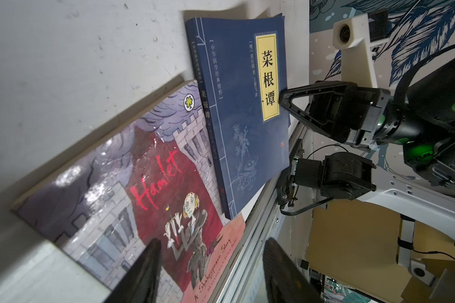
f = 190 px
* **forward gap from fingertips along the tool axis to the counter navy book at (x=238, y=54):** 146 mm
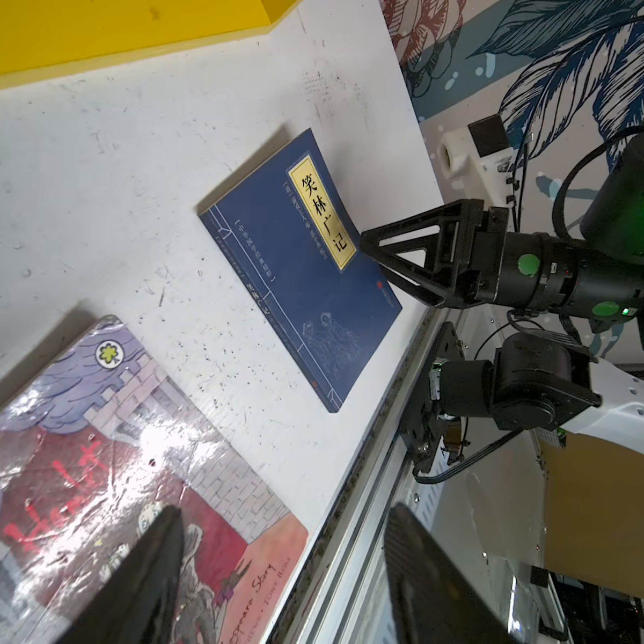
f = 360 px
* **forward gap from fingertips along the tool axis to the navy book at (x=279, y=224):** 218 mm
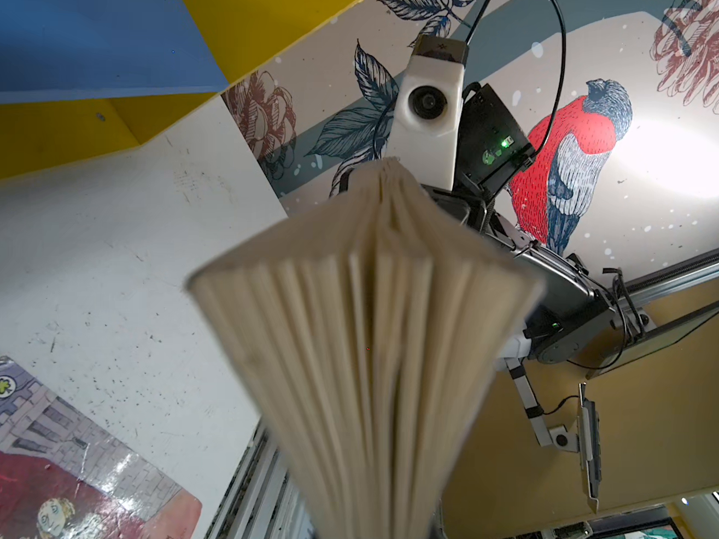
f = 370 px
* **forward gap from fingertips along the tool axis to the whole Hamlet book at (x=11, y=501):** 82 mm
